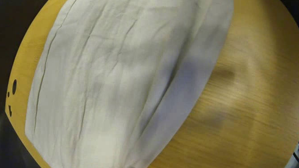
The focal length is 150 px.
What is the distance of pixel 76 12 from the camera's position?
21.9 cm

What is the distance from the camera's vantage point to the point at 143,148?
12.4 centimetres

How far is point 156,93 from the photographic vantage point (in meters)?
0.130

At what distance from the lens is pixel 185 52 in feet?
0.418

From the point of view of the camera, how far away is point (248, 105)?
104mm

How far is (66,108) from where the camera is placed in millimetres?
174

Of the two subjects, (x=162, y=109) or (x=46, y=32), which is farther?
(x=46, y=32)

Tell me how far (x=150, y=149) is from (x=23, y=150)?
599mm

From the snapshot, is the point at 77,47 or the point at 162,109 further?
the point at 77,47

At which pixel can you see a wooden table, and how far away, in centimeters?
(250,118), 10.1 centimeters

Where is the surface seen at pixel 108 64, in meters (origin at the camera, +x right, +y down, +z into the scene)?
(-0.047, -0.027, 0.159)

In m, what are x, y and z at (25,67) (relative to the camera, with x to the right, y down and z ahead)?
(-0.349, -0.079, 0.296)

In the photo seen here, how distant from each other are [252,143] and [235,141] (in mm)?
19

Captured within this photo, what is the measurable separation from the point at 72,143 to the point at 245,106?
0.213 metres

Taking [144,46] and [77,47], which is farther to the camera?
[77,47]

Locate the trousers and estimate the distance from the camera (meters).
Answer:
(125, 64), 0.151 meters

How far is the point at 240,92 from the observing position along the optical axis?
10.9cm

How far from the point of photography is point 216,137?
0.356 ft

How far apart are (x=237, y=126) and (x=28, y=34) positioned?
2.077 feet
